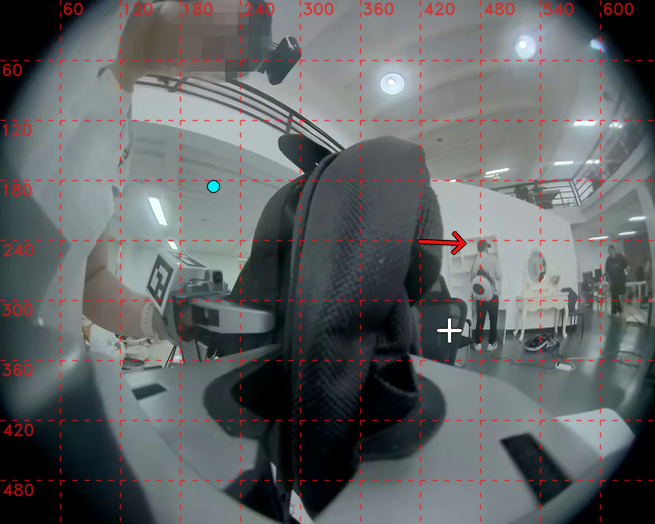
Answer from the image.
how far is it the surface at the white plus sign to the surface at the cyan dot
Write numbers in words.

Two hundred eighty-five centimetres

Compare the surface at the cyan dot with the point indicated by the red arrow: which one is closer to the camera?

The surface at the cyan dot

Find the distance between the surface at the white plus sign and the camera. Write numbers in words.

Sixty-eight centimetres

